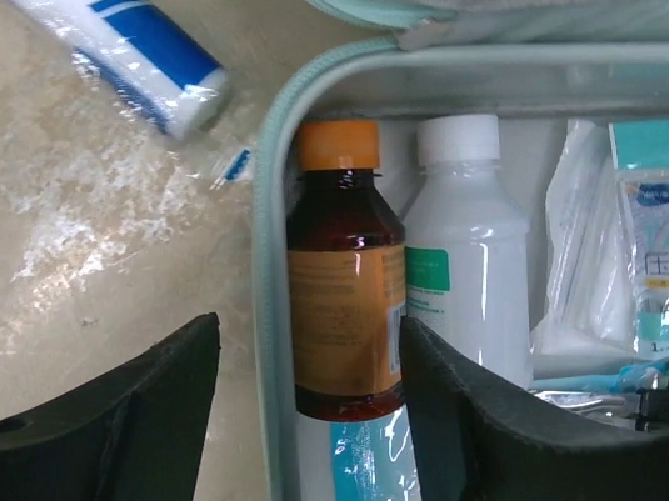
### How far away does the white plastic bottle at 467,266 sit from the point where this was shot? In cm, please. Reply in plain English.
About 16.4 cm from the camera.

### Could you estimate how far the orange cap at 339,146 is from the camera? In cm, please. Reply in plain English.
It's about 15.9 cm away.

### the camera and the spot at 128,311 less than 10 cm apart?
no

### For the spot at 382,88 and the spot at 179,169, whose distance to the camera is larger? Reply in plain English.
Looks like the spot at 179,169.

